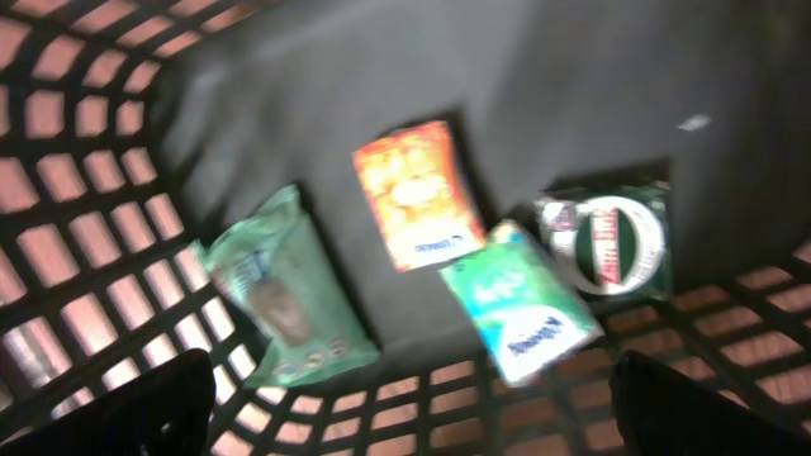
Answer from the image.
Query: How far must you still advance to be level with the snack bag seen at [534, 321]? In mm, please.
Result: It's 93 millimeters.
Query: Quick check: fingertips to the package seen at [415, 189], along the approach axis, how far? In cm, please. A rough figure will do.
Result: Estimated 14 centimeters.
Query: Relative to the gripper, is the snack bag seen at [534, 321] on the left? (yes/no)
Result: No
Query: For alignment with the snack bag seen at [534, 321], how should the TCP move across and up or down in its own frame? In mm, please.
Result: You'd move 63 millimeters to the right and 59 millimeters down.
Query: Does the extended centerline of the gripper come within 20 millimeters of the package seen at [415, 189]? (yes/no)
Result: Yes
